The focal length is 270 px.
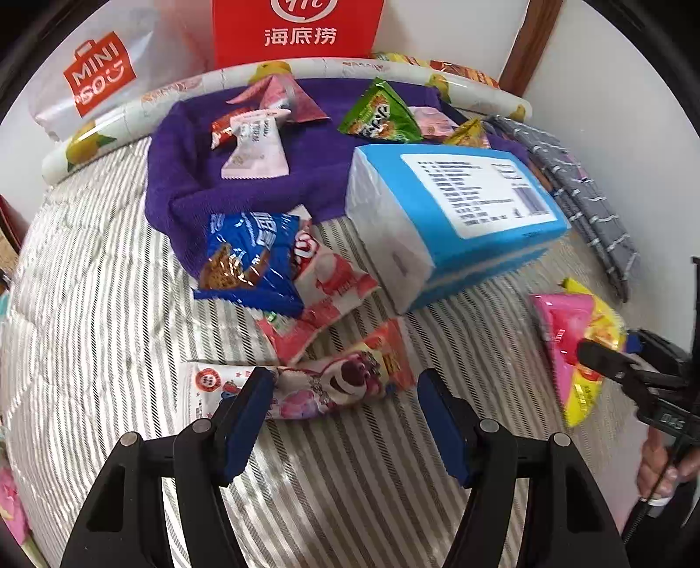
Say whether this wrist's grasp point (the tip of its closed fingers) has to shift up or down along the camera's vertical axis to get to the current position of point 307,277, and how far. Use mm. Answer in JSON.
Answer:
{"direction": "up", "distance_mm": 48}

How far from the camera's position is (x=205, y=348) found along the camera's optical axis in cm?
13.2

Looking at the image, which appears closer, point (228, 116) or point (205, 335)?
point (205, 335)

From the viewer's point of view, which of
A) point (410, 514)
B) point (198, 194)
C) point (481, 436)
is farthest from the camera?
point (198, 194)

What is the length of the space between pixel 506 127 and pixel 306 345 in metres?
0.425

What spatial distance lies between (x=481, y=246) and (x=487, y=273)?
4.8cm

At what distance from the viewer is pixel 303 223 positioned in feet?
0.490

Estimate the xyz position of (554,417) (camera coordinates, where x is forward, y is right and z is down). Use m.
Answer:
(0.140, 0.154, 0.084)

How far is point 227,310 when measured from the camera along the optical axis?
0.471ft

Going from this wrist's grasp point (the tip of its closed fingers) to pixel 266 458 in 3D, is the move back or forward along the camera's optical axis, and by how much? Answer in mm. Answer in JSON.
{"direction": "back", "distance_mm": 19}

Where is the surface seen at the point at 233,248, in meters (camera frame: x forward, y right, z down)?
(0.120, -0.054, -0.026)

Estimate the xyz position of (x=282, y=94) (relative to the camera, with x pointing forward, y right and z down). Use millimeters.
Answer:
(183, -56, -189)

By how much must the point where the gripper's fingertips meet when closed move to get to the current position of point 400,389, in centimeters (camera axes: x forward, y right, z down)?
(0.5, 3.0, 1.1)

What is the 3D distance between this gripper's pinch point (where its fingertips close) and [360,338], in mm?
24

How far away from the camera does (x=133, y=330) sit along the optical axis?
127mm

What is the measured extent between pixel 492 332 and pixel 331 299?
0.362 ft

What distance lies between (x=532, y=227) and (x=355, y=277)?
11.7 centimetres

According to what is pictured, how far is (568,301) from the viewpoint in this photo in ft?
0.456

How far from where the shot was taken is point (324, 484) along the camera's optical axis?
110 mm

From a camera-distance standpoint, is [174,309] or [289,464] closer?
[289,464]

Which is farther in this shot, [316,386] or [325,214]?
[325,214]

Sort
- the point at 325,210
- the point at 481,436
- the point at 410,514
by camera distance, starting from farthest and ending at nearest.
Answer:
1. the point at 325,210
2. the point at 410,514
3. the point at 481,436

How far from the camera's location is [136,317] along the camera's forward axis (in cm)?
13.1

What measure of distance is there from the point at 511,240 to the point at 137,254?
24.5cm

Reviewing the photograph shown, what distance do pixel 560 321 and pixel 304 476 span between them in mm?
184

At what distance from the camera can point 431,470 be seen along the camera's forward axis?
11.9 cm

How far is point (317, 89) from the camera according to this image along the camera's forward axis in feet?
0.813
